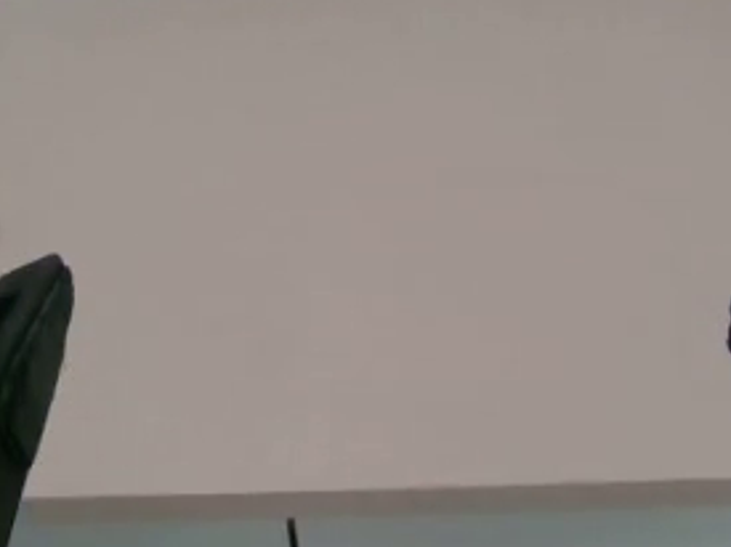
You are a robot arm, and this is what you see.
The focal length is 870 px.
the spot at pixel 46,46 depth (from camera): 0.636 m
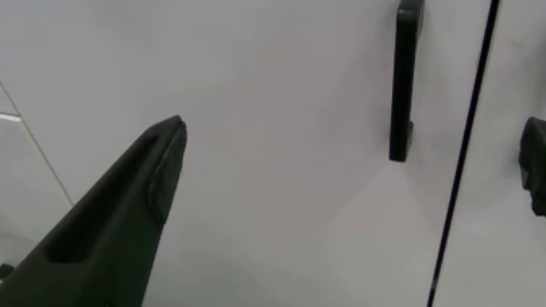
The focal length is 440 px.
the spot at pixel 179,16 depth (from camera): 0.293 m
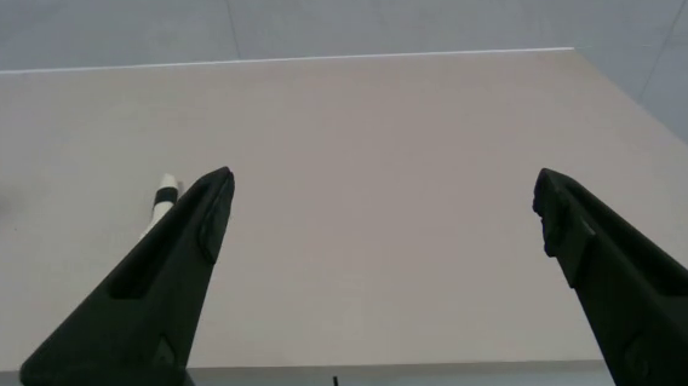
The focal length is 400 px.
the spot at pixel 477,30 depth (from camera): 0.719 m
